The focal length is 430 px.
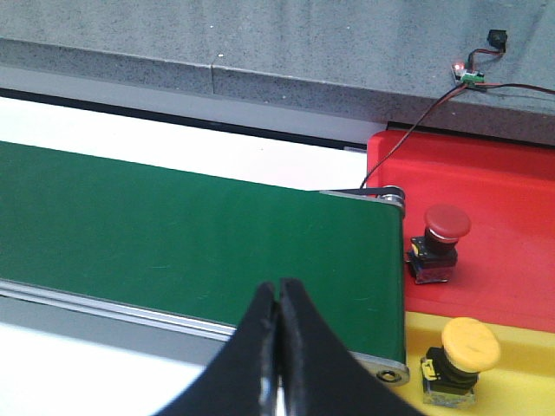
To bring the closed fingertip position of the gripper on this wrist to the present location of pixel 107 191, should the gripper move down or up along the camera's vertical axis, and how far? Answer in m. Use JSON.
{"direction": "up", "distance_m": 0.038}

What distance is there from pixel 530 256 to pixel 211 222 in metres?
0.329

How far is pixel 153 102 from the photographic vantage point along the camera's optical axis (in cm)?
57.9

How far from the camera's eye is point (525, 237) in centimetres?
46.1

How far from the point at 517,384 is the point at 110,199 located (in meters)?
0.372

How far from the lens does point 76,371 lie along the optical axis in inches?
13.41

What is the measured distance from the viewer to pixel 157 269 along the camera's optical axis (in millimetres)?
328

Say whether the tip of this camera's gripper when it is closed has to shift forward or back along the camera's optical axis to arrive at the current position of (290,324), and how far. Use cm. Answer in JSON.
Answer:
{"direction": "back", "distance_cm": 2.8}

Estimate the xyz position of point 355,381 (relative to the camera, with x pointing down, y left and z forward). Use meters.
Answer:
(0.029, -0.013, 0.068)

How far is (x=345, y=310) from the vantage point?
309mm

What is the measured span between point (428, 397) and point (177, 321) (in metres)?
0.195

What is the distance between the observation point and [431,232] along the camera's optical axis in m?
0.369

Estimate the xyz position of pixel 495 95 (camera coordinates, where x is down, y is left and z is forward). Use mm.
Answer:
(-115, -249, 486)

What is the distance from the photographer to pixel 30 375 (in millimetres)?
337

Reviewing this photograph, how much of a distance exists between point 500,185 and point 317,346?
51.5cm

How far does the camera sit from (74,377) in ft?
1.107

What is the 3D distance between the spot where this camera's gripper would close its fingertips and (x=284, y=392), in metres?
0.028

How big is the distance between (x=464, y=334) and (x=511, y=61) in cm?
41.6

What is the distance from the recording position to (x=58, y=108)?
60.4 centimetres

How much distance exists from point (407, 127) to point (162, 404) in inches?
15.71

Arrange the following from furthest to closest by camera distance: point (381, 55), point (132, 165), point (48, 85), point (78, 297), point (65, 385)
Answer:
point (48, 85) → point (381, 55) → point (132, 165) → point (65, 385) → point (78, 297)

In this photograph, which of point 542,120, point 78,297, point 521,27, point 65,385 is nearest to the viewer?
point 78,297

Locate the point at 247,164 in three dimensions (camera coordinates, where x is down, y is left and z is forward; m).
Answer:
(-0.042, 0.034, 0.534)

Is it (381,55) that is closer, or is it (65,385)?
(65,385)

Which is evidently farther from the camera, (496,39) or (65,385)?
(496,39)

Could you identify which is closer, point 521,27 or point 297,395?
point 297,395

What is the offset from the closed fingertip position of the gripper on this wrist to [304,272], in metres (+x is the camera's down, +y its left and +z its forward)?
(0.026, -0.020, 0.215)
